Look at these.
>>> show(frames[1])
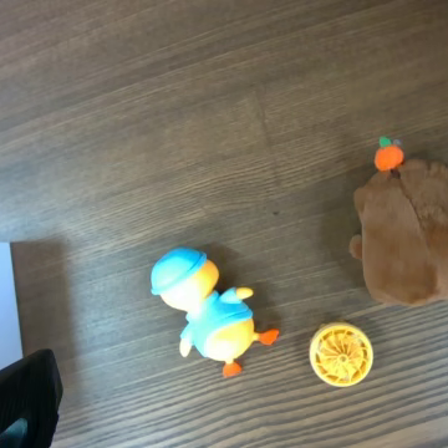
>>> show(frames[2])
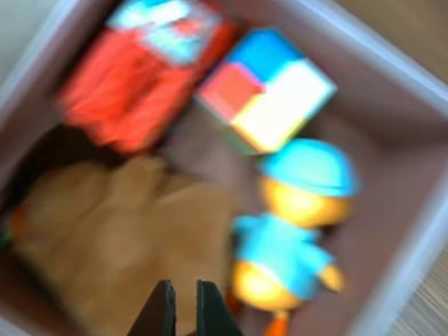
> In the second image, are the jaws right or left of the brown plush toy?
right
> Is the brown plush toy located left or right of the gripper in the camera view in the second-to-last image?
right
